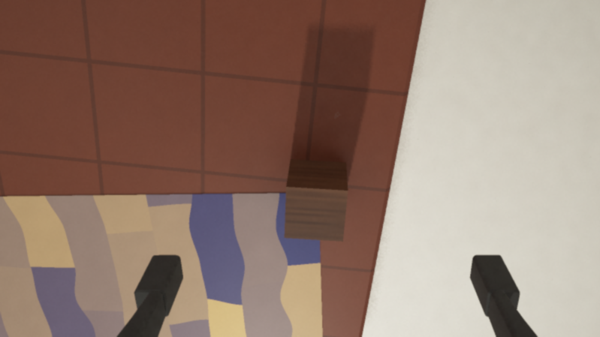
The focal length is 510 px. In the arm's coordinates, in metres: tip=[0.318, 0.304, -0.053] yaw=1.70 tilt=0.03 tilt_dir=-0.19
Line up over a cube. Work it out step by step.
Cube: at (316, 200)
Spot straight below the gripper: (326, 211)
Error right in the picture ~ -0.003 m
Error up in the picture ~ 0.004 m
Picture right, in the arm's axes = (cos(yaw), sin(yaw)) = (cos(1.70), sin(1.70)) = (-0.129, 0.992)
Picture up, in the arm's axes = (-sin(yaw), cos(yaw)) = (-0.992, -0.129)
Move = error right * picture right + error up * picture up = -0.003 * (-0.129, 0.992) + 0.004 * (-0.992, -0.129) = (-0.004, -0.003) m
Goal = tip + move = (0.318, 0.304) + (-0.004, -0.003) = (0.314, 0.301) m
Distance to move = sqrt((-0.004)**2 + (-0.003)**2) = 0.005 m
Already lined up (within 0.02 m)? 0.005 < 0.02, so yes
